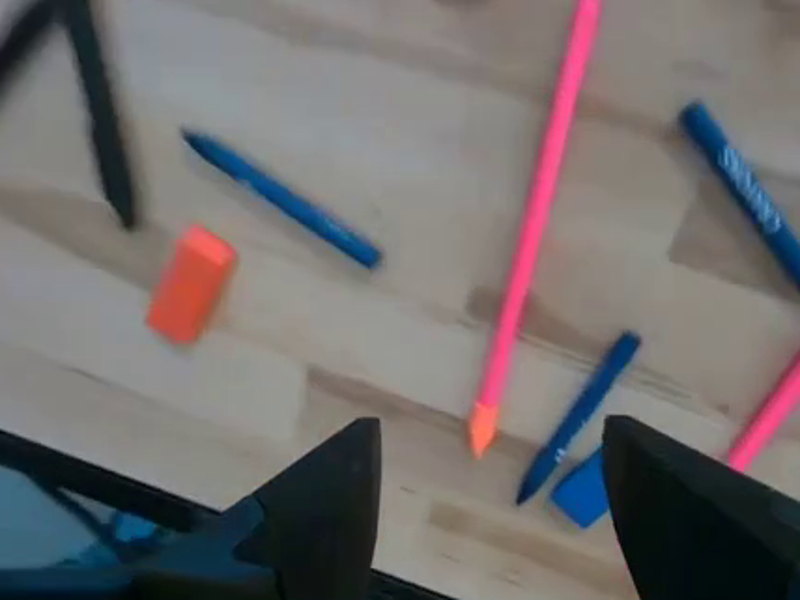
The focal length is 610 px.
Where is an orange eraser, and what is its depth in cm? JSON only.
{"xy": [187, 296], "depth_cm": 25.0}
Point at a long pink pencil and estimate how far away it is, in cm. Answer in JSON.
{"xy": [486, 412], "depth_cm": 24.5}
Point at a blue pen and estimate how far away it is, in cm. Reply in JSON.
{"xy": [701, 128], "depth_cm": 19.7}
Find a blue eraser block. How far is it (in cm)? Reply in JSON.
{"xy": [582, 498], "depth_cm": 25.0}
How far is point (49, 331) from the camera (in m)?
0.28
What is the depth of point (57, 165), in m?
0.25
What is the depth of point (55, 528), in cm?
31.5
